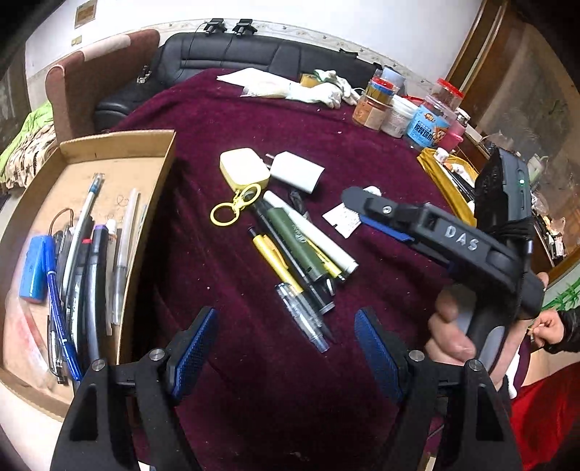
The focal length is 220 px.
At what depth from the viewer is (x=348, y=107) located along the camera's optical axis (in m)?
0.535

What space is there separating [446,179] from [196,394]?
560 mm

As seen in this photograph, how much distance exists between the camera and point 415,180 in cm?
39.0

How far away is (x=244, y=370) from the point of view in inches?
5.77

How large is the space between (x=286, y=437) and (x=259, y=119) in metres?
0.456

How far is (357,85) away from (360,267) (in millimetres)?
1584

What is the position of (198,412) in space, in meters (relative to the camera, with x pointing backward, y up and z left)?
(-0.118, -0.116, 0.062)

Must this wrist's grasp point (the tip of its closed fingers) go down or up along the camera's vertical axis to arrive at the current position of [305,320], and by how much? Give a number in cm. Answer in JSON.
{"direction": "down", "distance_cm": 2.4}

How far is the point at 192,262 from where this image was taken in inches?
7.24

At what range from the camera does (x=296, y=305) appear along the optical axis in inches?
7.20

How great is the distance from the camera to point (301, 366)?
6.26 inches

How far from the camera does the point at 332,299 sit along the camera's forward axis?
7.87 inches

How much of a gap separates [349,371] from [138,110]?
1.694 feet

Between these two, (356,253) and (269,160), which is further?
(269,160)

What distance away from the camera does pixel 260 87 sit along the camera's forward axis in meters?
0.430

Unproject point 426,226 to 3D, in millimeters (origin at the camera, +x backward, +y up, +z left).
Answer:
(-107, 13, -78)

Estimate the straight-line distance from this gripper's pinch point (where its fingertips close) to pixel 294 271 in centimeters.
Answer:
6.9

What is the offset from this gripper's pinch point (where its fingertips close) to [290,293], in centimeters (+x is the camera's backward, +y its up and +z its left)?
(-5.7, -0.2, -0.4)

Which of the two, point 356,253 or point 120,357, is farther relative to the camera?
point 356,253

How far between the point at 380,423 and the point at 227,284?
7.35 inches

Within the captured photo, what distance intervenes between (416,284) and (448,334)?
12.0cm

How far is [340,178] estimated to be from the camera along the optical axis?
315 mm

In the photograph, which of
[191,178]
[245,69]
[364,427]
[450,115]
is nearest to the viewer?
[364,427]

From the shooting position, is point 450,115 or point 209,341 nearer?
point 209,341

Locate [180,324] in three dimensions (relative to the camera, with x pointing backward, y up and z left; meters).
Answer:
(-0.151, -0.058, 0.082)

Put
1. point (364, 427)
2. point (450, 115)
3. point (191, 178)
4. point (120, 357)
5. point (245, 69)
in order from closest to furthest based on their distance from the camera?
point (120, 357) → point (364, 427) → point (191, 178) → point (450, 115) → point (245, 69)

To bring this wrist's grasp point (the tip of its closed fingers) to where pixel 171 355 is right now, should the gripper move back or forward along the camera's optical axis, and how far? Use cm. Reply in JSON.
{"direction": "back", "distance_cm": 6.0}
